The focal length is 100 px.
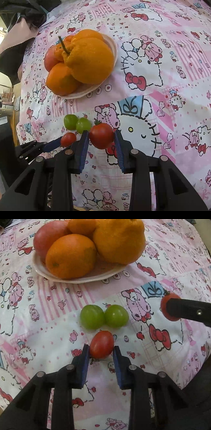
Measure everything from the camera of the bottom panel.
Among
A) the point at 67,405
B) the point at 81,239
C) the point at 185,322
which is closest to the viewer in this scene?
the point at 67,405

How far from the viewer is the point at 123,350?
5.70 inches

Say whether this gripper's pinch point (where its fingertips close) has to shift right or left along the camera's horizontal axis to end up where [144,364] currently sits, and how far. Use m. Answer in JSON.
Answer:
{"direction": "right", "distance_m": 0.068}

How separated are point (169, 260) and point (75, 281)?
0.842 feet

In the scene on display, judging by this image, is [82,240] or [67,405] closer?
[67,405]

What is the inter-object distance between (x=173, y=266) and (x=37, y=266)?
1.048ft

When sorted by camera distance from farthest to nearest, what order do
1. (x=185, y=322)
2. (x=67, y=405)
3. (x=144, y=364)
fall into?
1. (x=185, y=322)
2. (x=144, y=364)
3. (x=67, y=405)

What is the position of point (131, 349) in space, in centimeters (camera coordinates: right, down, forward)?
(4.0, 3.8, 14.6)

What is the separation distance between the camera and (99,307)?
0.133 meters

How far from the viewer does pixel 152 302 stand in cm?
16.5

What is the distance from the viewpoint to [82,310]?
0.128 m

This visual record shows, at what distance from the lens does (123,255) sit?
0.364 ft

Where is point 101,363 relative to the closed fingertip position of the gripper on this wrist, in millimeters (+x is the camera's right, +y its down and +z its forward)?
(0, 22, 3)

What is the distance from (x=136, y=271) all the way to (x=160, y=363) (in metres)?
0.176

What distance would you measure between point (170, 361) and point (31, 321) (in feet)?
0.788

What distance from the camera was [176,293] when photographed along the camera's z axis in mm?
174

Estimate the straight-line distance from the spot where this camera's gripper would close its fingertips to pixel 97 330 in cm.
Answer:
2.7

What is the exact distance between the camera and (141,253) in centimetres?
11.7

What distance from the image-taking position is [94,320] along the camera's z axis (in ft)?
0.407

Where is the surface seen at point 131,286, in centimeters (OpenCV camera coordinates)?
(4.7, -6.7, 16.5)

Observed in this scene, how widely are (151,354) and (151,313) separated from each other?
7.0 cm

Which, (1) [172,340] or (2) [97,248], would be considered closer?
(2) [97,248]

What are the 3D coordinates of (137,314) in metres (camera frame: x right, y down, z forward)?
(0.052, -0.016, 0.157)

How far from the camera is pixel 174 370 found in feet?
0.452

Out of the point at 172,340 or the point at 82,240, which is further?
the point at 172,340

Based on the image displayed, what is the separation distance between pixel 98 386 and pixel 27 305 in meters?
0.167

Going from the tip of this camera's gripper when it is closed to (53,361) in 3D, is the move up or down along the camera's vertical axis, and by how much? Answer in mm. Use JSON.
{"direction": "down", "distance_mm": 20}
